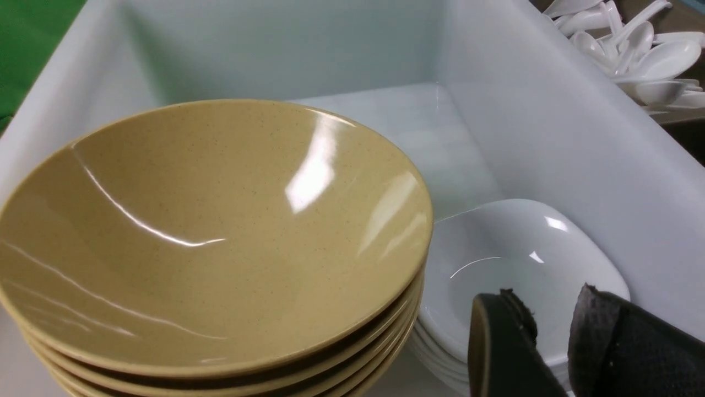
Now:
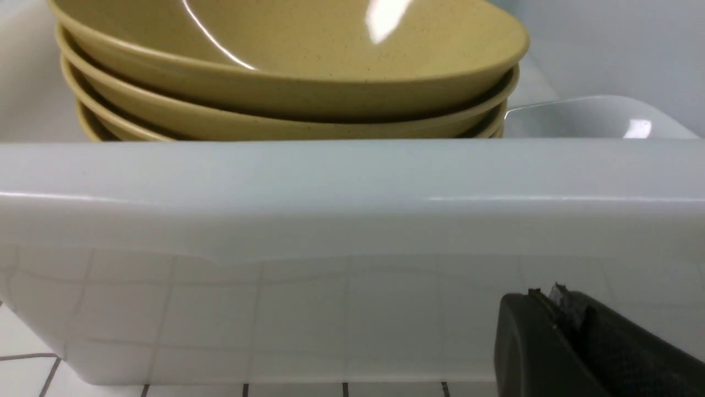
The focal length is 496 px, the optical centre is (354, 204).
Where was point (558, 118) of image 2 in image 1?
[472, 225]
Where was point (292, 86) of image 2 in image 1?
[216, 375]
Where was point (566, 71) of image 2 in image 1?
[485, 133]
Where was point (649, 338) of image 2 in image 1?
on the gripper
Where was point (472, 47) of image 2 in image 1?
[384, 195]
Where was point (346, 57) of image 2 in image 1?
[275, 190]
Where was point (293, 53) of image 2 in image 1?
[224, 193]
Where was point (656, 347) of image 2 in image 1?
on the gripper
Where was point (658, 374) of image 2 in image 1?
on the gripper
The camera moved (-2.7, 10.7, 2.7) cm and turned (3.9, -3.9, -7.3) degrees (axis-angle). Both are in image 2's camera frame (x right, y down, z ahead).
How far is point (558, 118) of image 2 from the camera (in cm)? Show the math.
Match in image 1: (472, 225)
Lens distortion: small
Corrected for the turn = (472, 225) rotated by (-3.9, 3.9, 7.3) degrees = (503, 277)
Parallax in y = 277 − 118 = 159 px
Pixels from centre = 277 − 204 = 73 px
Depth = (focal length × move down − pixels from centre × move ahead) ÷ parallax = (496 × 10.7 − 73 × 2.7) ÷ 159 = (5307.2 − 197.1) ÷ 159 = 5110.1 ÷ 159 = 32.1 cm
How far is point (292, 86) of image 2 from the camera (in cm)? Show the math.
Match in image 1: (216, 375)
Lens distortion: small
Corrected for the turn = (216, 375) rotated by (-3.9, 3.9, 7.3) degrees = (226, 393)
Parallax in y = 393 − 86 = 307 px
Pixels from centre = 393 − 204 = 189 px
Depth = (focal length × move down − pixels from centre × move ahead) ÷ parallax = (496 × 10.7 − 189 × 2.7) ÷ 307 = (5307.2 − 510.3) ÷ 307 = 4796.9 ÷ 307 = 15.6 cm
